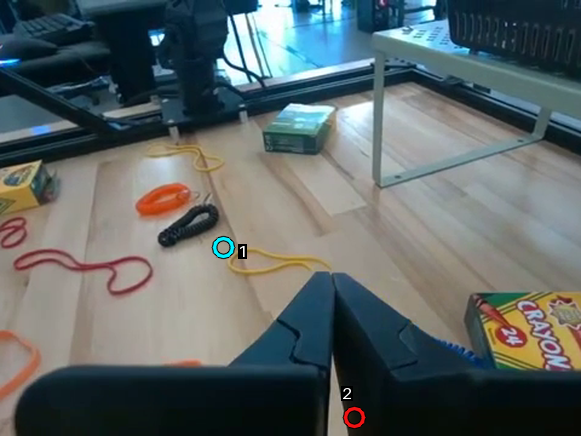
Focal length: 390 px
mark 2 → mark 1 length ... 29.3 cm.
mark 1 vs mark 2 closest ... Mark 2.
